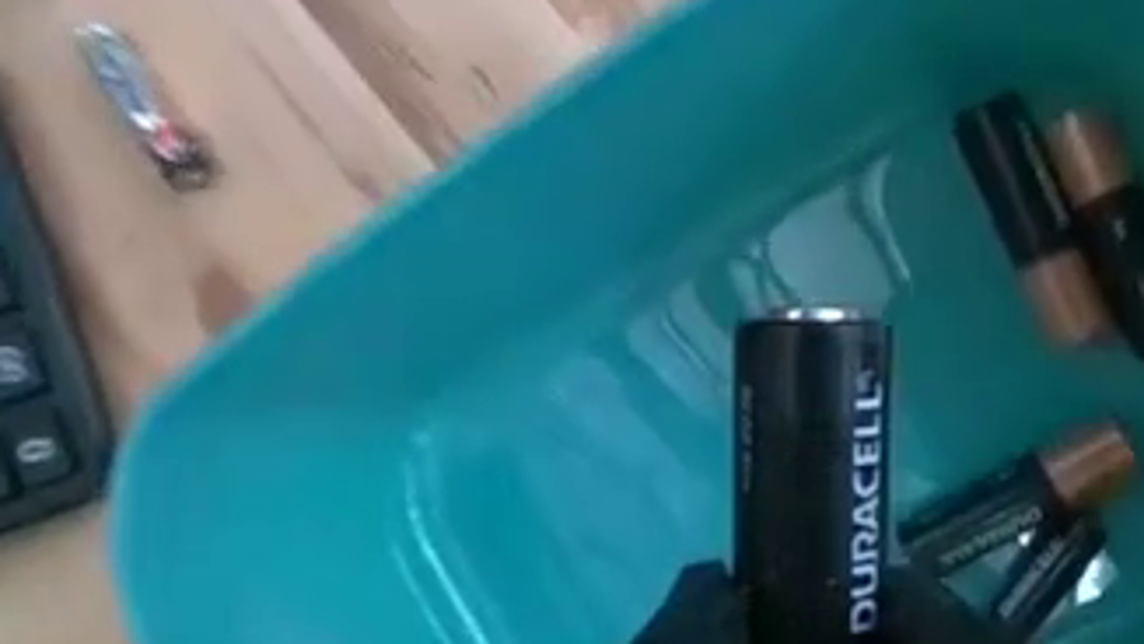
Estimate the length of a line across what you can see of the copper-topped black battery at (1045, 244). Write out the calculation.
True size ~ 4.9 cm
Opposite edges: (983, 103), (1087, 340)
Size in the image = sqrt((1087 - 983)**2 + (340 - 103)**2) = 259 px
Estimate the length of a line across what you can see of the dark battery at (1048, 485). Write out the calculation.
True size ~ 4.8 cm
Opposite edges: (908, 549), (1131, 448)
Size in the image = sqrt((1131 - 908)**2 + (549 - 448)**2) = 245 px
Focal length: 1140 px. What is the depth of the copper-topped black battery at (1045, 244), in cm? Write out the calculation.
Depth = focal length * true size / size in the image = 1140 * 4.9 / 259 = 21.6 cm
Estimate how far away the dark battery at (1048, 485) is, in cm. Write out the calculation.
Depth = focal length * true size / size in the image = 1140 * 4.8 / 245 = 22.3 cm
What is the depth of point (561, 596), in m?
0.26
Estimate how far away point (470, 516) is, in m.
0.27
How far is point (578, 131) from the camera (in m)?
0.18
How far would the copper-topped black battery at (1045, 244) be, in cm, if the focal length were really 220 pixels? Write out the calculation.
Depth = focal length * true size / size in the image = 220 * 4.9 / 259 = 4.2 cm
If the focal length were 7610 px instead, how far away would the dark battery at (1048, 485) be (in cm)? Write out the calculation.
Depth = focal length * true size / size in the image = 7610 * 4.8 / 245 = 149.1 cm
